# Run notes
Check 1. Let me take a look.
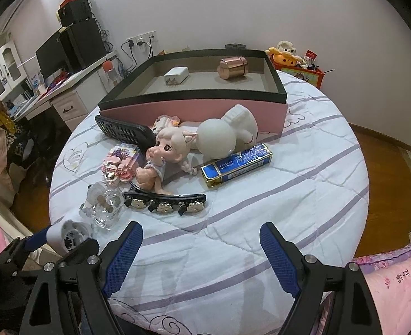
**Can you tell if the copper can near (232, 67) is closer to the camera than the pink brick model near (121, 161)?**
no

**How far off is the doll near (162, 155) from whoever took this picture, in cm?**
Maybe 17.1 cm.

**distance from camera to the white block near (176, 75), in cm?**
It's roughly 32.2 cm from the lens.

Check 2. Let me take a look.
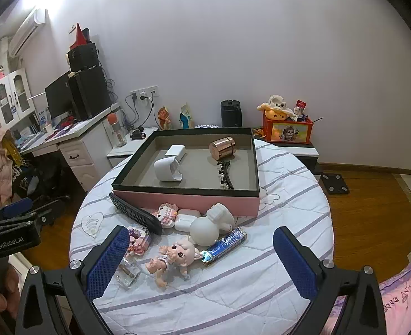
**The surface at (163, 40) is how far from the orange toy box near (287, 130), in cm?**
Looks like 104.3 cm.

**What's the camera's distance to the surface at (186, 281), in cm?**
About 20.2 cm from the camera.

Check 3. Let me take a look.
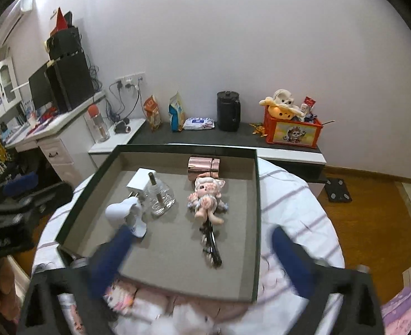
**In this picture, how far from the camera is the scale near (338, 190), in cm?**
Close to 110.2 cm.

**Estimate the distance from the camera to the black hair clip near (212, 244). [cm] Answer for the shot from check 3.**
The depth is 20.8 cm.

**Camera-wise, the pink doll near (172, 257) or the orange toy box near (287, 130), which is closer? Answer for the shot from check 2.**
The pink doll is nearer.

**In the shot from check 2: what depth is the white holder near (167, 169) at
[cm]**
Roughly 35.3 cm.

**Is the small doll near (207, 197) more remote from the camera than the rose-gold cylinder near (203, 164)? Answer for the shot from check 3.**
no

